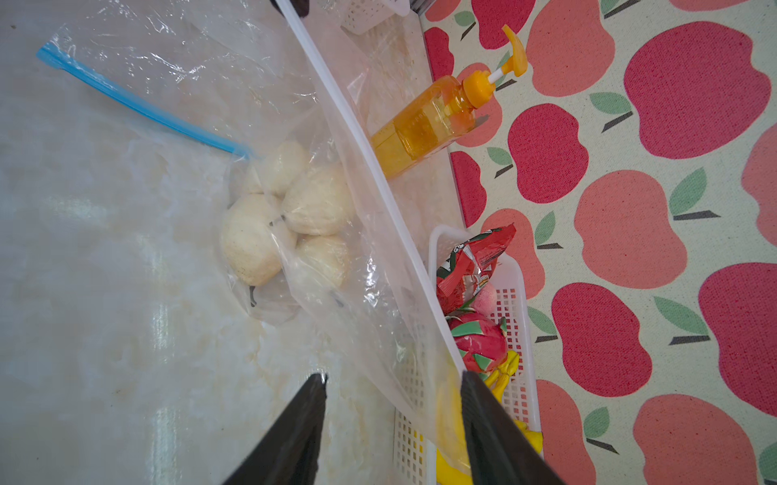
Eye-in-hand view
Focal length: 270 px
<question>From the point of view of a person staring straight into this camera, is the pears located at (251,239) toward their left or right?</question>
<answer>Right.</answer>
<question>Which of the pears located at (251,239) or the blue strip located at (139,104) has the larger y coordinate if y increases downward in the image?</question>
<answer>The pears.</answer>
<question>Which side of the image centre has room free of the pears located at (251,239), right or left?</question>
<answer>Right.</answer>
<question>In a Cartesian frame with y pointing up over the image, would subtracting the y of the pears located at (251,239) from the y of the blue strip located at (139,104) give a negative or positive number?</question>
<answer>Positive.</answer>
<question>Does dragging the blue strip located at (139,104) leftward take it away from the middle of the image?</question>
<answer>Yes.</answer>
